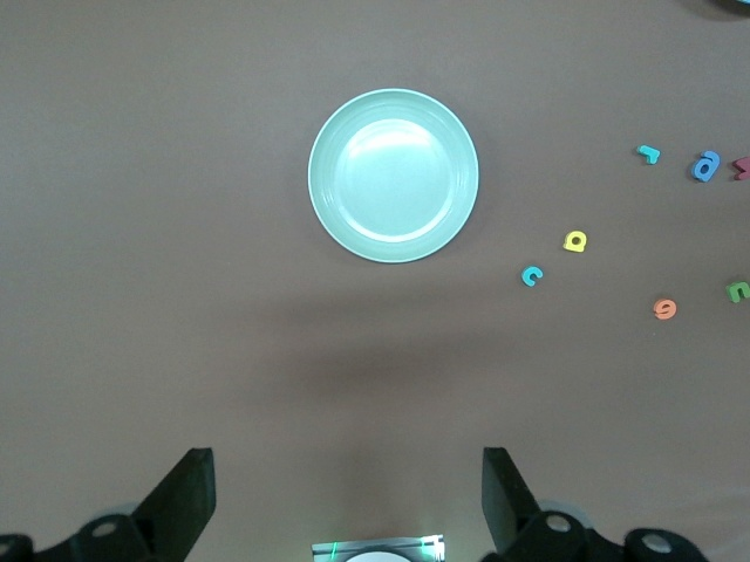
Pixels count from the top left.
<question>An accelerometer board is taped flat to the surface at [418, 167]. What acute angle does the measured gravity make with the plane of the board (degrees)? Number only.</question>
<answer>89</answer>
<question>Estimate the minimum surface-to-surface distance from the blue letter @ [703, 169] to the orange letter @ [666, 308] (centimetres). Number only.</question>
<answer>14.7</answer>
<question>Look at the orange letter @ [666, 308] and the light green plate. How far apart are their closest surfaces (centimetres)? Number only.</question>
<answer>27.6</answer>
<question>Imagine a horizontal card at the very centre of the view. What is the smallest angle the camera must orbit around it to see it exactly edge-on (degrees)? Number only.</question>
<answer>78</answer>
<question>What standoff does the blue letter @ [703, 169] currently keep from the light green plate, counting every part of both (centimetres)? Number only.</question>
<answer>26.3</answer>
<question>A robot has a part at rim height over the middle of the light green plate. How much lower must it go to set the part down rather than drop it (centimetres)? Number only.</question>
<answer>1.9</answer>
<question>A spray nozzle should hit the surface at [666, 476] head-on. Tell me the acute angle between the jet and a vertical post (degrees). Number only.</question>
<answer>0</answer>
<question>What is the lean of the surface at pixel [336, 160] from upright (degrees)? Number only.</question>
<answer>69</answer>
